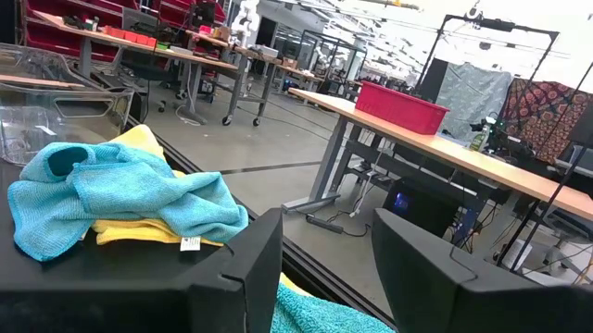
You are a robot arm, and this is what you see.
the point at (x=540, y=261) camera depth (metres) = 2.57
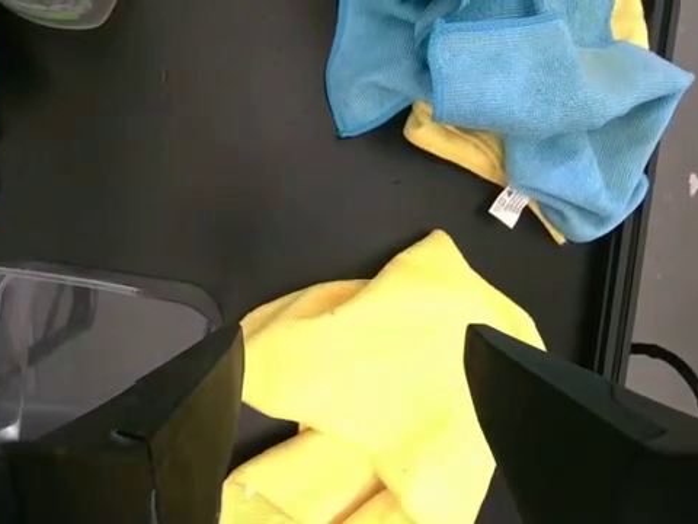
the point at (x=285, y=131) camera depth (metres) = 0.31
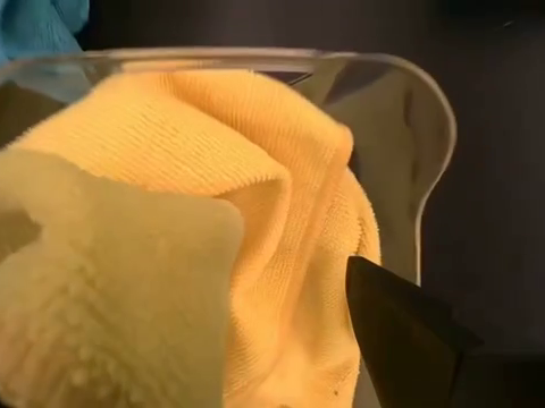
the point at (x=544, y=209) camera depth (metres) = 0.27
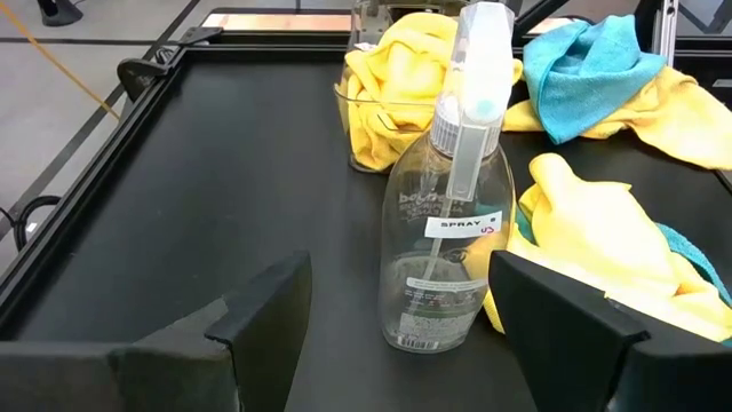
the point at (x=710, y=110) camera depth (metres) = 0.47
